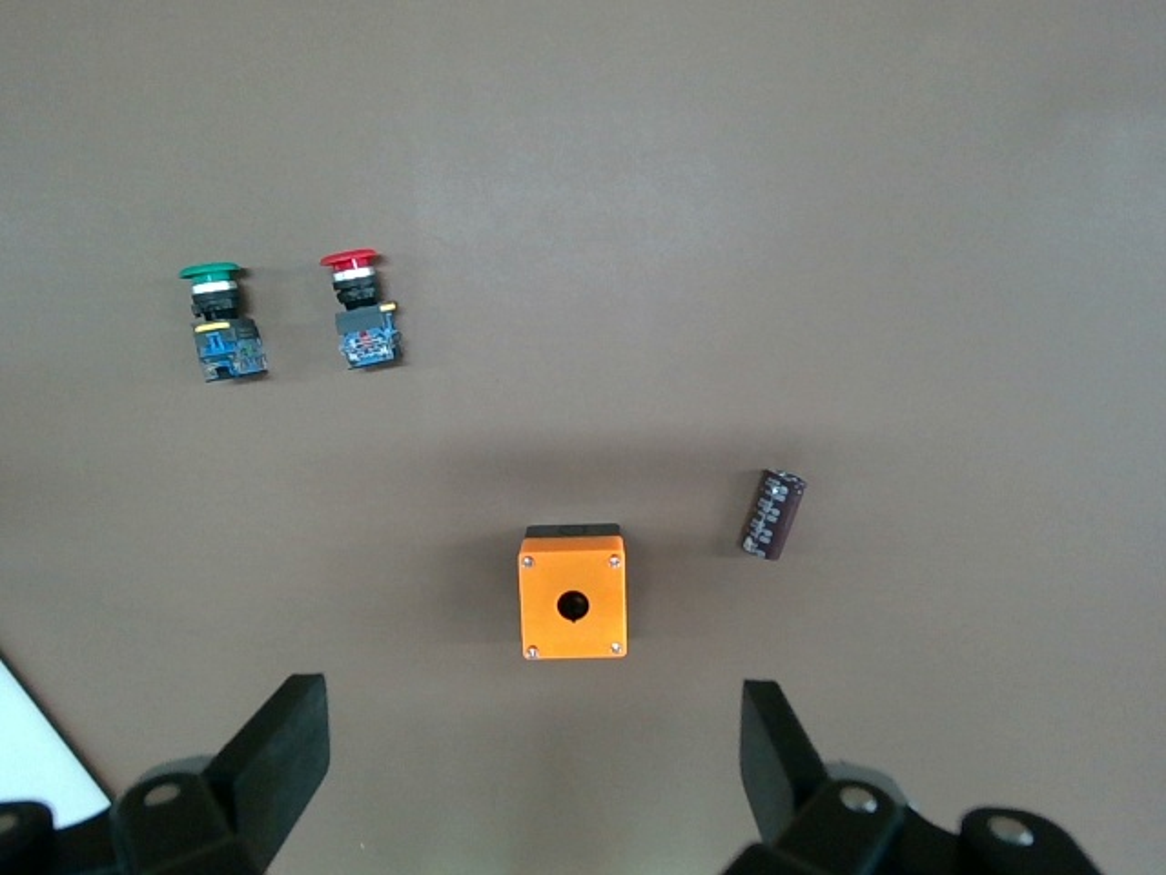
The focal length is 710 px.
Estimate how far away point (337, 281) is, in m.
0.47
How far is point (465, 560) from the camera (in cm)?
54.1
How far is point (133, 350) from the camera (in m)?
0.51
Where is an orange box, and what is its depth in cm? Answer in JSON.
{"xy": [572, 566], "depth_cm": 48.1}
